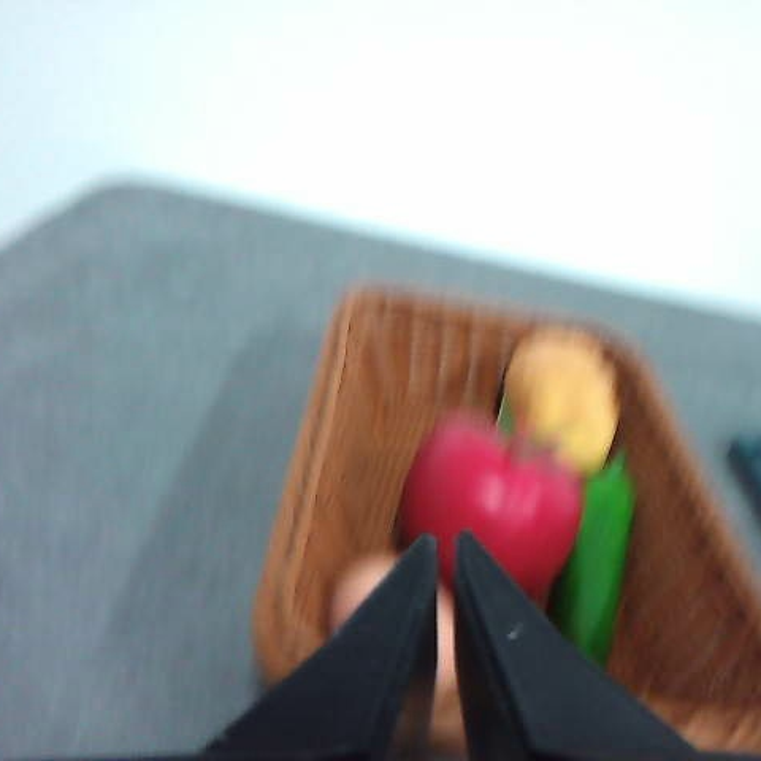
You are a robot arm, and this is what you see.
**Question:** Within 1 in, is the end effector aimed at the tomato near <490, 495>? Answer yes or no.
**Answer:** No

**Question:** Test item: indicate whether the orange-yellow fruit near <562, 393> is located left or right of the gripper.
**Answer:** Right

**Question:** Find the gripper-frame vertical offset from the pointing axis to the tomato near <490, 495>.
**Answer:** 3 in down

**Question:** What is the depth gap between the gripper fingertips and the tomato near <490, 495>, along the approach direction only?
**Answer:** 6 in

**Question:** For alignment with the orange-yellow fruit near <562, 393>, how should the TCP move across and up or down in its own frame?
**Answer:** 3 in to the right, 3 in down

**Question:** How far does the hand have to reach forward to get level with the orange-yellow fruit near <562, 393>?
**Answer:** 11 in

